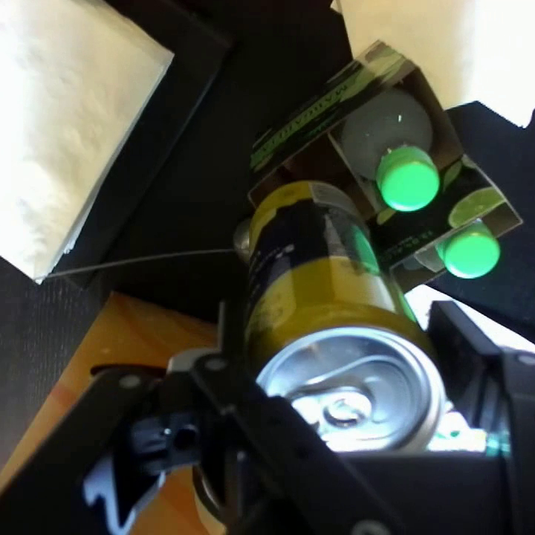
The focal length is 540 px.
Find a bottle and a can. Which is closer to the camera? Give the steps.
Bottle: pixel (387, 128), depth ≈ 26.8 cm
Can: pixel (337, 342), depth ≈ 15.0 cm
Compare the depths: 15.0 < 26.8
Answer: can
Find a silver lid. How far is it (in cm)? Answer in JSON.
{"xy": [357, 380], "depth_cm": 15.4}
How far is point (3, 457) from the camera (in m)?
0.596
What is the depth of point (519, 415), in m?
0.097
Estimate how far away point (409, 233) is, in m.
0.269
